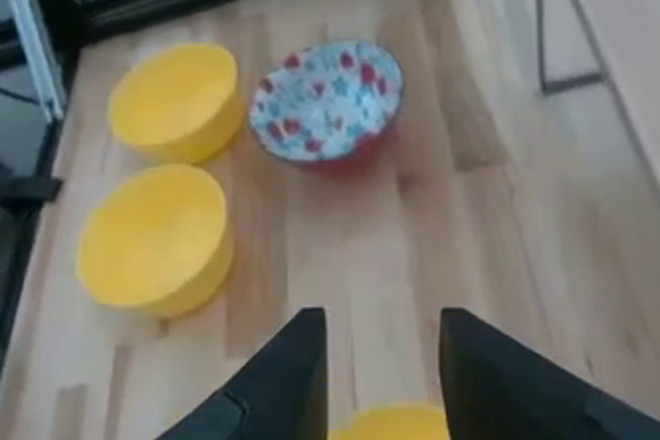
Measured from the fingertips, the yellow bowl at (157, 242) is 16.5 in away.
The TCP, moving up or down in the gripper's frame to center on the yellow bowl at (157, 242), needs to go 5.4 in down.
